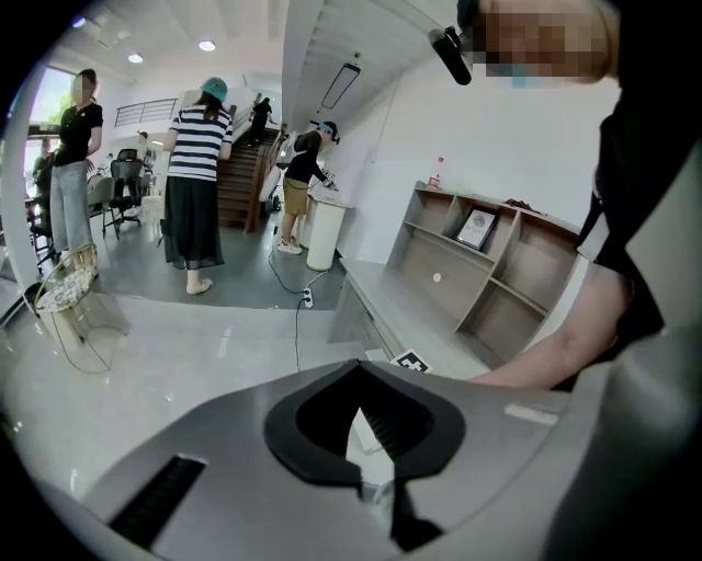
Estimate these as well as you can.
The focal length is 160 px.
Prompt: i need the depth for the point at (473,288)
A: 0.37 m
B: 0.18 m
C: 0.74 m
D: 1.48 m
Response: C: 0.74 m

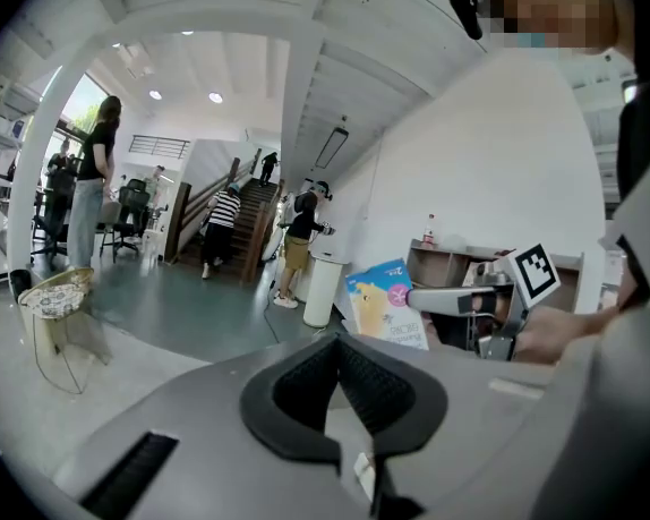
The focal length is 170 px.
Prompt: i need the depth for the point at (427,108)
A: 2.11 m
B: 1.17 m
Response: B: 1.17 m

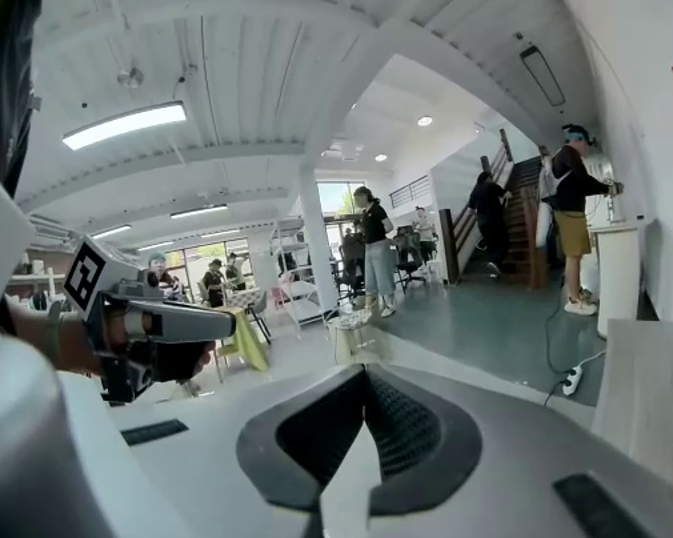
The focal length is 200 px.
Prompt: i need the depth for the point at (199,113)
A: 1.71 m
B: 3.57 m
C: 7.45 m
D: 15.53 m
Response: A: 1.71 m

